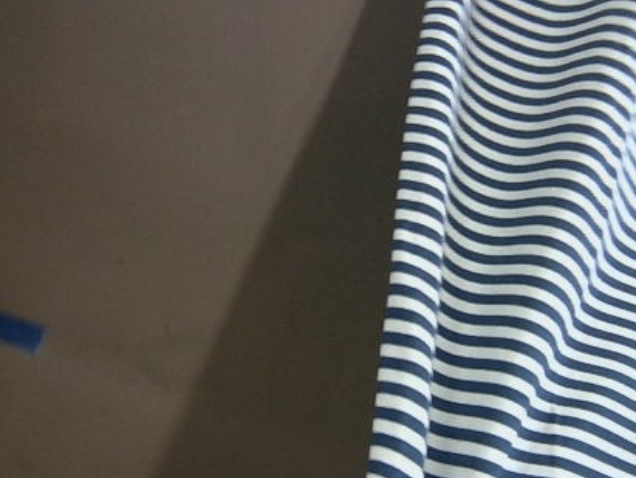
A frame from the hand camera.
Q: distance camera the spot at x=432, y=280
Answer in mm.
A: around 185 millimeters
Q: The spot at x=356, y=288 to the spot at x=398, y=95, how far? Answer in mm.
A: around 69 millimeters
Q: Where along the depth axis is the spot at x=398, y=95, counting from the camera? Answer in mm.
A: around 252 millimeters
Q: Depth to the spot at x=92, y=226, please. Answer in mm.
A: around 246 millimeters
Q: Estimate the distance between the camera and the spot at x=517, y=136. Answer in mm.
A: around 235 millimeters
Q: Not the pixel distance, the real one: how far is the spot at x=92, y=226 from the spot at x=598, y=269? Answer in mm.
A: around 169 millimeters
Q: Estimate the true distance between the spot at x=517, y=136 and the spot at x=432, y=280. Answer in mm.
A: around 75 millimeters
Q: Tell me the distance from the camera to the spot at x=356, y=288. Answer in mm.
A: around 246 millimeters
